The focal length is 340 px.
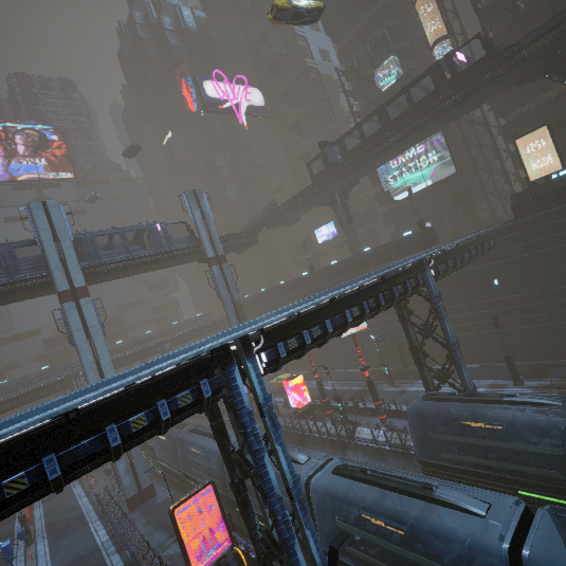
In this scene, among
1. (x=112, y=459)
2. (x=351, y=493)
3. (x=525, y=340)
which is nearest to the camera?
(x=112, y=459)

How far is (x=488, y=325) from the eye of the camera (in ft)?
99.5

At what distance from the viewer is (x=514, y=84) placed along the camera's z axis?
27082 millimetres

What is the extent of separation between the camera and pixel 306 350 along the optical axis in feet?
45.0

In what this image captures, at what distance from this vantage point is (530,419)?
48.4ft

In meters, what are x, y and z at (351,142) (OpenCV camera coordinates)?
(12.29, -24.94, 58.65)

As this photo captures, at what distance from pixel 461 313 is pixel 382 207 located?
1068 inches

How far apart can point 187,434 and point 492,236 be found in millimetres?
29869

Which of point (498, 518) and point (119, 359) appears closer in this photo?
point (498, 518)

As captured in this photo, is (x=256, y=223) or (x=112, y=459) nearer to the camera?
(x=112, y=459)

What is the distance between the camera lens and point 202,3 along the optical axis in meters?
72.8

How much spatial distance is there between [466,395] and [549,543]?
7664 mm

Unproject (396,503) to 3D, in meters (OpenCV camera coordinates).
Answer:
(4.40, 8.46, 13.08)

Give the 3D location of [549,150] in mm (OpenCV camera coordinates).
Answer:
(26378, -13081, 31781)

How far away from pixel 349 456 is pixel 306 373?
986 inches

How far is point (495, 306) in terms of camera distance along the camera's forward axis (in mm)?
29414

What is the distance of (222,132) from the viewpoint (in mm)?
79175

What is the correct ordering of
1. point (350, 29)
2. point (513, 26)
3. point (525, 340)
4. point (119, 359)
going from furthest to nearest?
1. point (119, 359)
2. point (350, 29)
3. point (513, 26)
4. point (525, 340)

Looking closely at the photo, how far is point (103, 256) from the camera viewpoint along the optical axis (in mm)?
33039

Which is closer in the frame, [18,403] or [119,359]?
[18,403]

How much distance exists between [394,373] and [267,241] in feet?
158

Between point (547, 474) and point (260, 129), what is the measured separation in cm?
7019

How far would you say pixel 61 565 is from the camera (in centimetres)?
2521
